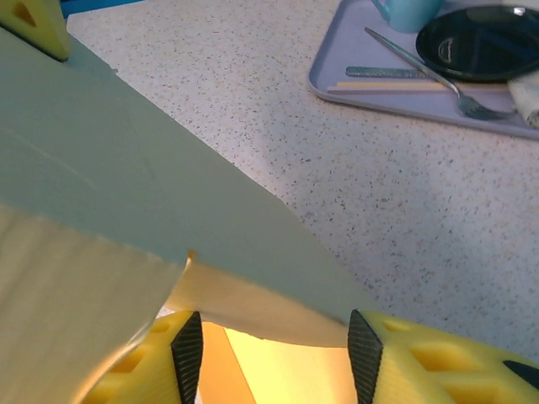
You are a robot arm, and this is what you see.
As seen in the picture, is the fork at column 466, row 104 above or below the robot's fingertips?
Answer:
above
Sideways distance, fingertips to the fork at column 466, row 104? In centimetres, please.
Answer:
20.8 centimetres to the right
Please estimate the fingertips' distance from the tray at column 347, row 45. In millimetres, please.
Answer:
~424 millimetres
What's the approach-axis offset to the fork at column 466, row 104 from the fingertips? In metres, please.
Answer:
~0.295 metres
